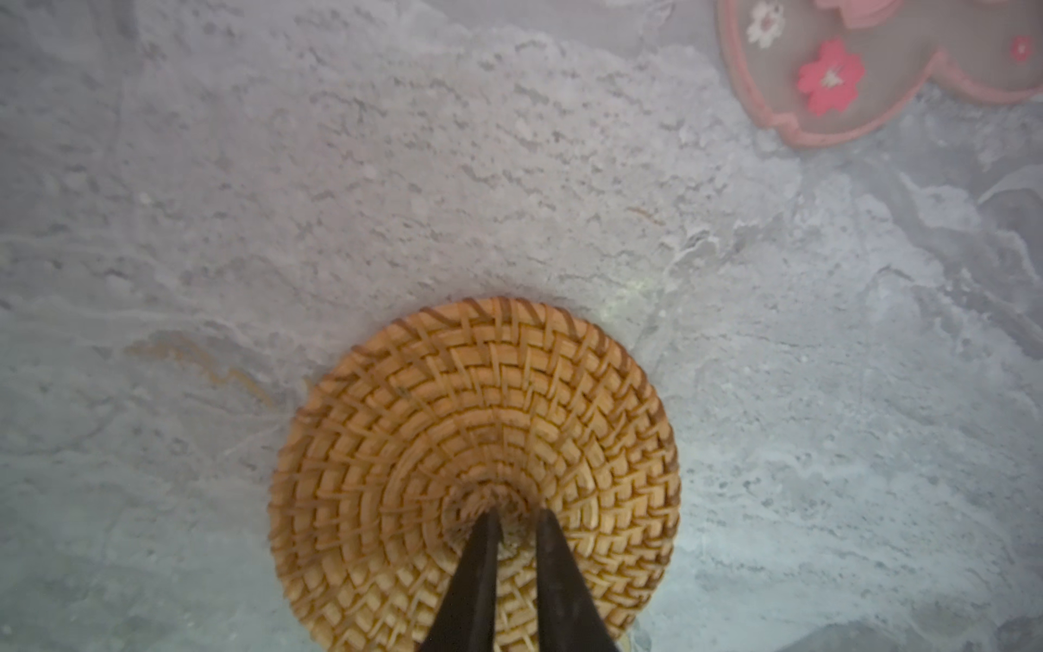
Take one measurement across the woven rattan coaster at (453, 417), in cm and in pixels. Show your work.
Physical size ~ 10.2 cm
Opposite edges: (274, 474), (678, 474)
Size in the image = 678 - 274 = 404 px
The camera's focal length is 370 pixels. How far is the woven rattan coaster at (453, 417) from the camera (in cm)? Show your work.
Depth = focal length * physical size / size in the image = 370 * 10.2 / 404 = 9.3 cm
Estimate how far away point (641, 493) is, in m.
0.100
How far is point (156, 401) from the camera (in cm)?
8.6
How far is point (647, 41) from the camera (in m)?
0.091
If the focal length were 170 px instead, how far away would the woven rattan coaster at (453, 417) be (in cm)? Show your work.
Depth = focal length * physical size / size in the image = 170 * 10.2 / 404 = 4.3 cm
